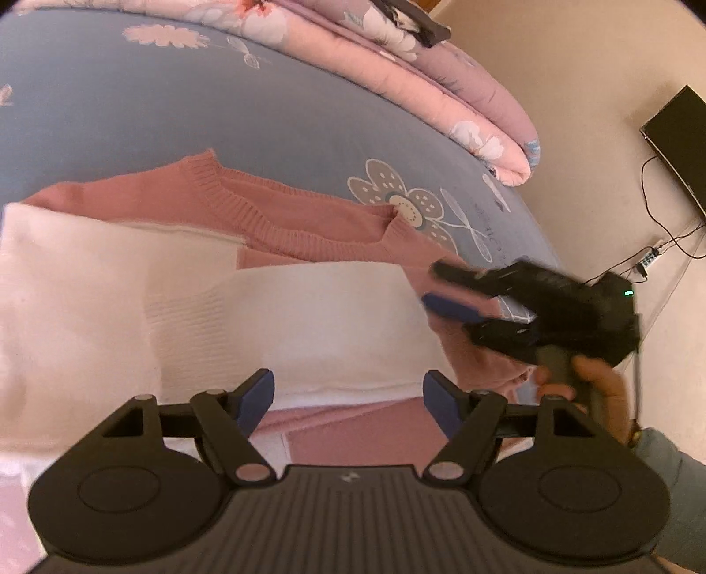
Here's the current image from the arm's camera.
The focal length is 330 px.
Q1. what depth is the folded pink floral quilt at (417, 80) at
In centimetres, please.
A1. 60.1 centimetres

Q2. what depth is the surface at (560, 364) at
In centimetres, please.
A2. 21.4 centimetres

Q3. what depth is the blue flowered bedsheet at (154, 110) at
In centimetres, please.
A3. 24.3 centimetres

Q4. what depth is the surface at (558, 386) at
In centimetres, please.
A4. 20.7 centimetres

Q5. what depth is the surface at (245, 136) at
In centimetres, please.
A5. 29.9 centimetres

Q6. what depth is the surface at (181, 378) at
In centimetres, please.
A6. 14.8 centimetres

